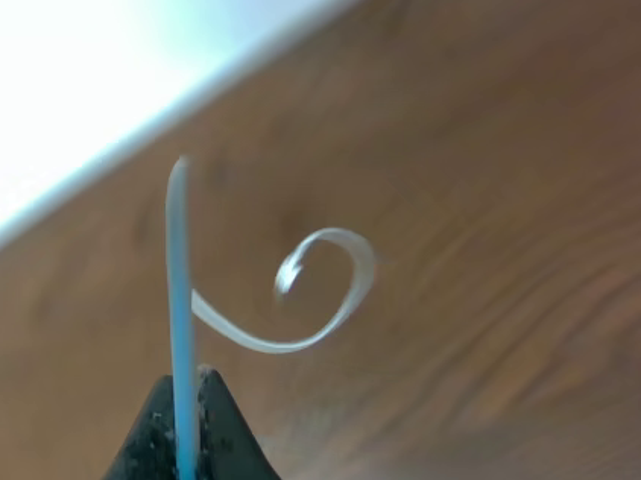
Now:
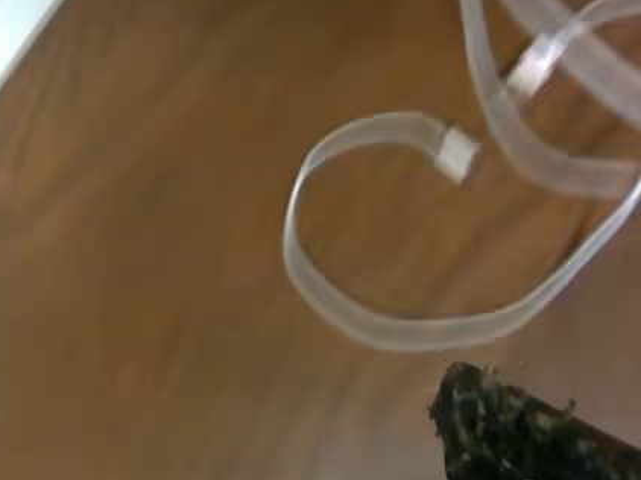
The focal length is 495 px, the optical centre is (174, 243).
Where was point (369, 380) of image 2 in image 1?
[640, 296]
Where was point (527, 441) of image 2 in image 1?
on the gripper
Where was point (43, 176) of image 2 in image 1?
[353, 81]
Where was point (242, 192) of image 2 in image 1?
[551, 127]
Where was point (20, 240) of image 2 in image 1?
[315, 128]
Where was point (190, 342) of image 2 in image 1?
[467, 237]
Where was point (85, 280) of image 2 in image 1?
[373, 171]
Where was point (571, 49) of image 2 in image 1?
out of view
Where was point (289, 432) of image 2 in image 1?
[547, 325]
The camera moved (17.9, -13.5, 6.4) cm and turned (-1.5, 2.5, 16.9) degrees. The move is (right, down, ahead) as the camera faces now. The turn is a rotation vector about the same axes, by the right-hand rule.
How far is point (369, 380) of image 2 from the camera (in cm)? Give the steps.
Same point in image 1: (640, 296)
Lens distortion: too large to triangulate
Estimated depth ≈ 26.7 cm
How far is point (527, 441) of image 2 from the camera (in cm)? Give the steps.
Same point in image 1: it moves with the camera, so can't triangulate
Estimated depth ≈ 7.2 cm
